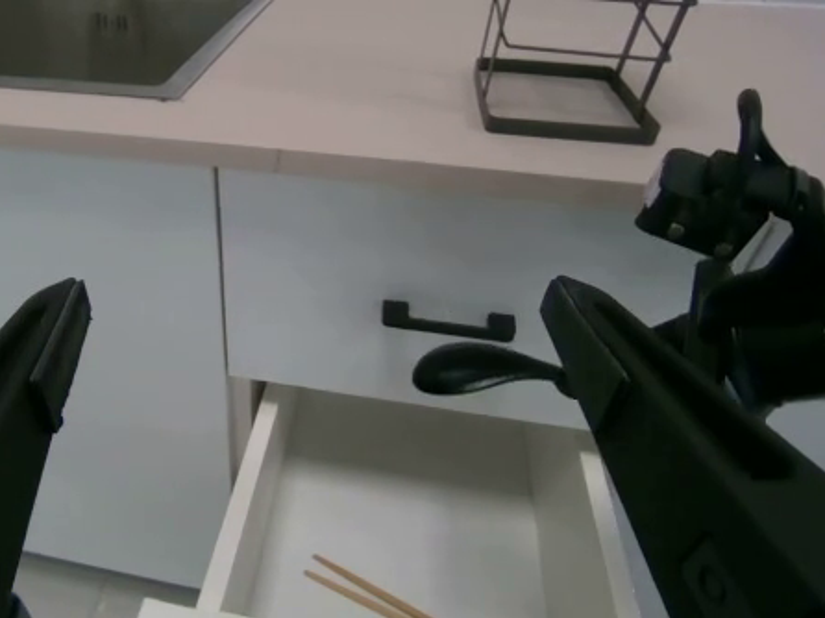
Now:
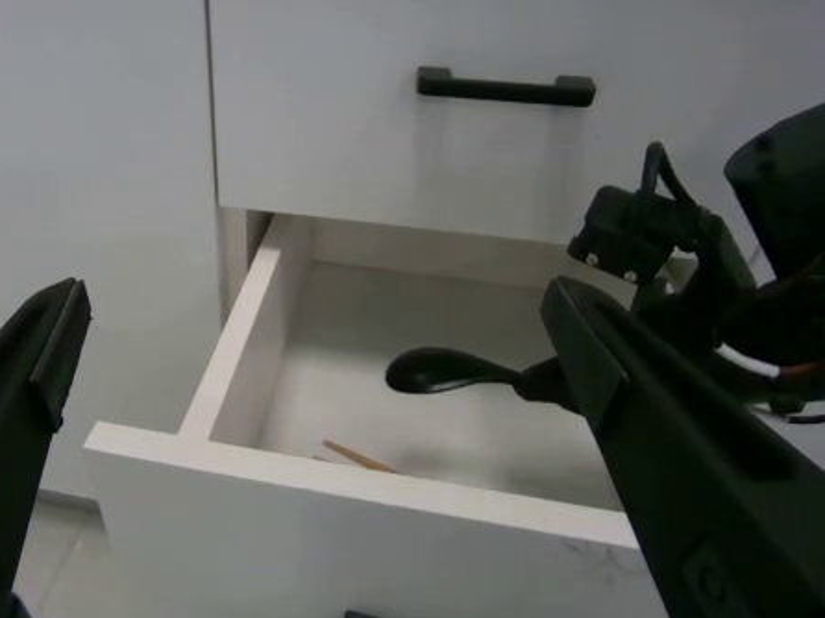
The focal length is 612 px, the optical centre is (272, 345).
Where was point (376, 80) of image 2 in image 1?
[352, 306]
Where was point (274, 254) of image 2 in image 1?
[273, 408]
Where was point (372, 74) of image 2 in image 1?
[349, 302]
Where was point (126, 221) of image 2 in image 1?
[152, 382]
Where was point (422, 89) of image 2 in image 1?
[385, 320]
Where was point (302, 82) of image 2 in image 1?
[294, 304]
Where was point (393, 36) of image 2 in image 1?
[364, 280]
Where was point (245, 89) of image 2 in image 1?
[249, 305]
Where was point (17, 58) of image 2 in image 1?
[69, 272]
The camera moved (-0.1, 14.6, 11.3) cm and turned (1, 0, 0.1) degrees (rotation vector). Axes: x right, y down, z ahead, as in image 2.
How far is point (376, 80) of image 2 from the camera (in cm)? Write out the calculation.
Match in image 1: (352, 306)
Lens distortion: small
With the camera's turn undone = (352, 306) rotated by (-1, 0, -0.1) degrees = (352, 317)
Disparity in y = 317 - 80 = 237 px
Pixels from centre = 317 - 345 = -28 px
Depth = (focal length * move down - pixels from centre * move ahead) / disparity = (612 * 14.6 - (-28) * 11.3) / 237 = (8935.2 - (-316.4)) / 237 = 9251.6 / 237 = 39.0 cm
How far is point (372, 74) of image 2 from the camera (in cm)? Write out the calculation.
Match in image 1: (349, 302)
Lens distortion: small
With the camera's turn undone = (349, 302) rotated by (-1, 0, -0.1) degrees = (349, 313)
Disparity in y = 313 - 74 = 239 px
Pixels from centre = 313 - 345 = -32 px
Depth = (focal length * move down - pixels from centre * move ahead) / disparity = (612 * 14.6 - (-32) * 11.3) / 239 = (8935.2 - (-361.6)) / 239 = 9296.8 / 239 = 38.9 cm
